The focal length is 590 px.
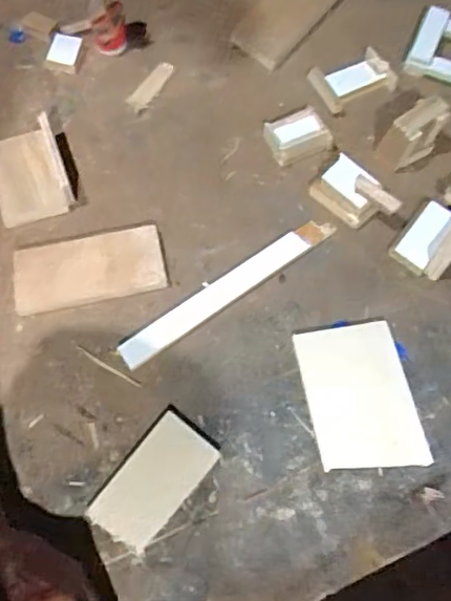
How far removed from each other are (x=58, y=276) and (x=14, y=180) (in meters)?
0.134

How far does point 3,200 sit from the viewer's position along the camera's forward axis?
0.655 meters

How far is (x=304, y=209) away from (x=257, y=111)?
5.54 inches

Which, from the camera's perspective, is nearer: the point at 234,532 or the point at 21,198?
the point at 234,532

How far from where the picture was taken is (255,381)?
1.944ft

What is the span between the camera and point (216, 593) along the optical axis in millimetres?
521

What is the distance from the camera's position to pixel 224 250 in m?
0.644

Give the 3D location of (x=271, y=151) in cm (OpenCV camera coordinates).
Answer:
(5.4, -17.5, 67.7)

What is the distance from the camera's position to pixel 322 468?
1.835 ft

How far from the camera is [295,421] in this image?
576 mm

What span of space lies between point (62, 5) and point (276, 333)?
53.6 cm

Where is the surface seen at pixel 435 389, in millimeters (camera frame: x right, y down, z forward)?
(204, 85, 585)

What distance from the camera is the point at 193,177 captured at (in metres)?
0.676

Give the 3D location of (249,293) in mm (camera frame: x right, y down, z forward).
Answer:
(25, -8, 622)

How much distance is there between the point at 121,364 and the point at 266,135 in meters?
0.310

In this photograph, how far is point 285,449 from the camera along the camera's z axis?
566 mm

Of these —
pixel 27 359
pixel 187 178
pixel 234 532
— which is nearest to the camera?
pixel 234 532

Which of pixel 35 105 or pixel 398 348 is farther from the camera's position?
pixel 35 105

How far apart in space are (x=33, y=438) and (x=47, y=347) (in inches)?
3.49

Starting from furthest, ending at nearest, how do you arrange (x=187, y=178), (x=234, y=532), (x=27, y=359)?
(x=187, y=178)
(x=27, y=359)
(x=234, y=532)

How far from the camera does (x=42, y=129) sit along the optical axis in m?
0.664

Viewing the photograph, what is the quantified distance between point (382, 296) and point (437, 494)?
194 millimetres
